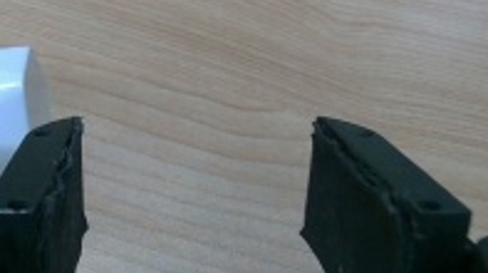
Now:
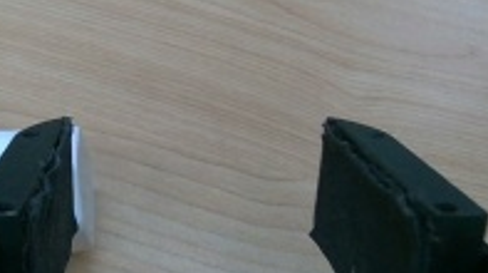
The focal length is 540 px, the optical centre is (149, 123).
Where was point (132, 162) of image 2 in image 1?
[96, 92]
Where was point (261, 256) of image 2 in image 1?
[234, 190]
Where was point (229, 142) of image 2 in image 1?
[202, 70]
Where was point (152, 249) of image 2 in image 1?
[115, 183]
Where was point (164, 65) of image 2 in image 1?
out of view
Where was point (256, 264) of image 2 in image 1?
[228, 198]
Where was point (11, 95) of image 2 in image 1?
out of view
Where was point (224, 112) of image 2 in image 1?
[198, 39]
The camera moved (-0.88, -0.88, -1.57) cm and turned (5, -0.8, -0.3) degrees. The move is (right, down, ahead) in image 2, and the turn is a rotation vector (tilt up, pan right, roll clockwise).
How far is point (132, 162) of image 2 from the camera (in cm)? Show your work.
Match in image 1: (96, 92)
Lens distortion: small
Without the rotation = (96, 92) rotated by (-5, 0.8, 0.3) degrees = (104, 139)
Parallax in x = 104 − 132 = -28 px
Pixels from centre = 104 − 149 = -45 px
Depth = (focal length × move right − pixels from centre × move ahead) / parallax = (540 × (-0.88) − (-45) × (-1.57)) / (-28) = (-475.2 − 70.65) / (-28) = -545.85 / (-28) = 19.5 cm
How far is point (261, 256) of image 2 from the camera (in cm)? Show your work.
Match in image 1: (234, 190)
Lens distortion: small
Without the rotation = (234, 190) rotated by (-5, 0.8, 0.3) degrees = (243, 239)
Parallax in x = 243 − 261 = -18 px
Pixels from centre = 243 − 149 = 94 px
Depth = (focal length × move right − pixels from centre × move ahead) / parallax = (540 × (-0.88) − 94 × (-1.57)) / (-18) = (-475.2 − (-147.58)) / (-18) = -327.62 / (-18) = 18.2 cm
